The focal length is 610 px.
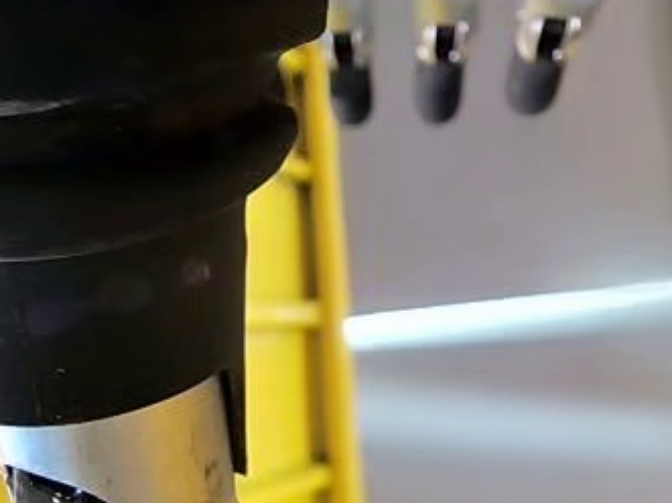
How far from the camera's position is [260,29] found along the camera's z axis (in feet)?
0.211

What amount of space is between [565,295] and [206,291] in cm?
94.9

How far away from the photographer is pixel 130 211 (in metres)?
0.062

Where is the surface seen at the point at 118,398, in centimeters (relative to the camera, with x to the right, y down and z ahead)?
(-2.6, 1.8, 7.7)

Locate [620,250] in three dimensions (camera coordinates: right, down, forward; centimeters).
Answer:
(42.6, -0.2, 90.6)

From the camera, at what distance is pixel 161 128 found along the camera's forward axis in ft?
0.205

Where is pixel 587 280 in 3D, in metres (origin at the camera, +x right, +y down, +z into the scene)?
(0.386, 0.044, 0.930)

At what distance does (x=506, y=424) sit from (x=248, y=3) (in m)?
1.009

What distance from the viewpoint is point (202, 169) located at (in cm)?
6.6

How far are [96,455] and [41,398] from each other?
1.1cm

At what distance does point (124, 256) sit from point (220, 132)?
17 mm

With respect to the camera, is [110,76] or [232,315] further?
[232,315]

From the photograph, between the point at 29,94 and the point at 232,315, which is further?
the point at 232,315

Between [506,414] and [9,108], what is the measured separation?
1.015 m

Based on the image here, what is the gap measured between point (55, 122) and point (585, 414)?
98.8 centimetres

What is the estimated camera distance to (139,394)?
0.253ft

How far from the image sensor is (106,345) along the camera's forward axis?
7.2cm

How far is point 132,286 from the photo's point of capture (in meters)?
0.069

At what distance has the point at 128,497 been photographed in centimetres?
8.6

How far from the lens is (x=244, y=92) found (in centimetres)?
6.9
